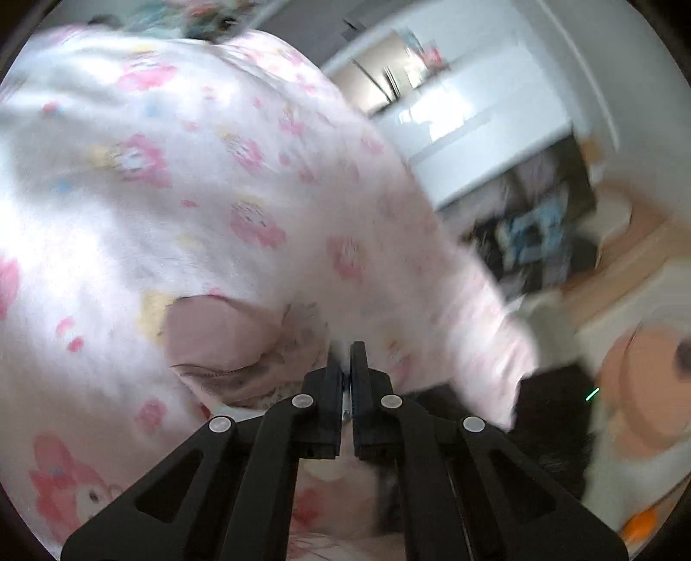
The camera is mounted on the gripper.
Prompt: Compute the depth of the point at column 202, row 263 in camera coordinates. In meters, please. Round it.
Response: 0.22

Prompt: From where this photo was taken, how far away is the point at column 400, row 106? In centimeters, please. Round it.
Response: 151

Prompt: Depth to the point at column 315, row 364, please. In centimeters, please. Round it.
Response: 29

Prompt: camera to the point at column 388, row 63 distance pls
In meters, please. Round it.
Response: 1.37

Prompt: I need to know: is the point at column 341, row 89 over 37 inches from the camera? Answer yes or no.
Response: Yes

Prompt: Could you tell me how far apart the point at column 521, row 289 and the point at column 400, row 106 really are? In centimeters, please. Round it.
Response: 191

